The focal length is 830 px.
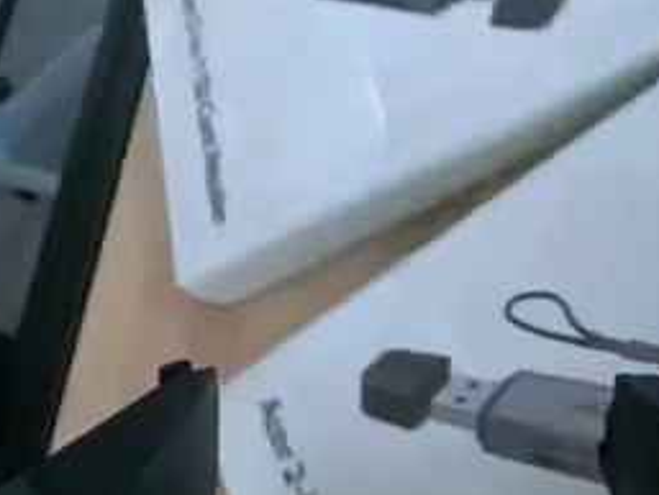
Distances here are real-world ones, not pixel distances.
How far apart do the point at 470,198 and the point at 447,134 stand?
0.01 metres

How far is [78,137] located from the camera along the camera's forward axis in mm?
224

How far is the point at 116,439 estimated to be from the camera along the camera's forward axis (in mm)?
83

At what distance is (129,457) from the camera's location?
0.258 ft

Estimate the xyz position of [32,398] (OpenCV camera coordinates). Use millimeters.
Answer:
(-70, 36, 197)

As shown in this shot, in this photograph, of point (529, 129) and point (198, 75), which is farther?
point (198, 75)

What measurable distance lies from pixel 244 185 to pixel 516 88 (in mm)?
55

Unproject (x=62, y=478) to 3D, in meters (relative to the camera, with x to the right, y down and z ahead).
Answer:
(-0.024, 0.021, 0.074)

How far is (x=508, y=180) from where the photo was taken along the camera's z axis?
147 millimetres

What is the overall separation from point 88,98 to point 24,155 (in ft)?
5.08

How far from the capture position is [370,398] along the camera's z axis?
0.436 feet

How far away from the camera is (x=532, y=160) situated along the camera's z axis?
0.461ft

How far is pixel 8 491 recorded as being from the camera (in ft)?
0.24

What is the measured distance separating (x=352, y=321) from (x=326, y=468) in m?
0.02

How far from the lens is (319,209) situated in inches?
5.93

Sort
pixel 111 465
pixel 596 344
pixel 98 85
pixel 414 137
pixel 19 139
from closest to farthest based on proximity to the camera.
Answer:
pixel 111 465, pixel 596 344, pixel 414 137, pixel 98 85, pixel 19 139

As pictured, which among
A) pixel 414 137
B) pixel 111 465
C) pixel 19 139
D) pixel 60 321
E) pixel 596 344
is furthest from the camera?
pixel 19 139

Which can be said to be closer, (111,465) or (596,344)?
(111,465)

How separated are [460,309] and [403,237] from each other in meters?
0.03

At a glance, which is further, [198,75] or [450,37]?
[198,75]

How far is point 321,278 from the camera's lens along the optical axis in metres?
0.16

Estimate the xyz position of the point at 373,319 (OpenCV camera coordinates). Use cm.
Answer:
(0.7, 1.2, 13.7)

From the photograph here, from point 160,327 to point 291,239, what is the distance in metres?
0.04
